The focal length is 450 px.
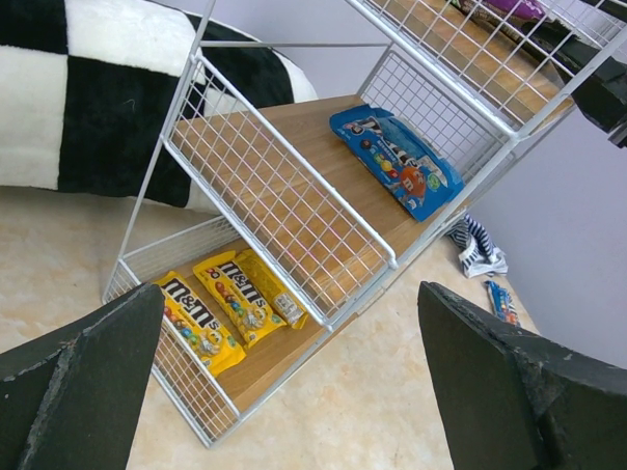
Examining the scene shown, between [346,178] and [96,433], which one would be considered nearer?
[96,433]

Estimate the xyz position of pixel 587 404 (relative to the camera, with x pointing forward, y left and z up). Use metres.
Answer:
(0.066, -0.039, -0.024)

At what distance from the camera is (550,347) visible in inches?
3.68

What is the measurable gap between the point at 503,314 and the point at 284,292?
497 millimetres

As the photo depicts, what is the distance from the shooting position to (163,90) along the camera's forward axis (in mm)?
497

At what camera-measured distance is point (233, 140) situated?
0.355 metres

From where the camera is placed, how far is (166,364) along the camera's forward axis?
467mm

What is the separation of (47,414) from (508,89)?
8.16 inches

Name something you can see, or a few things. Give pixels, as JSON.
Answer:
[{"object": "shelf", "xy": [299, 204]}]

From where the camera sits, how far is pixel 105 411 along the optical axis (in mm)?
101

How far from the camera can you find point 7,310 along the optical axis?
434mm

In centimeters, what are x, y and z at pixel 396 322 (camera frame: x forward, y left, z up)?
(71.5, -12.8, -13.7)

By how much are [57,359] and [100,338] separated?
17 millimetres

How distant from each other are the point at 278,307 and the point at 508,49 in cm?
40.4

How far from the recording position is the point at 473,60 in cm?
20.8

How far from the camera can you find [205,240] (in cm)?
60.8

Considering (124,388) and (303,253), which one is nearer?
(124,388)

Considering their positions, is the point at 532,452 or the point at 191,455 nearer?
the point at 532,452
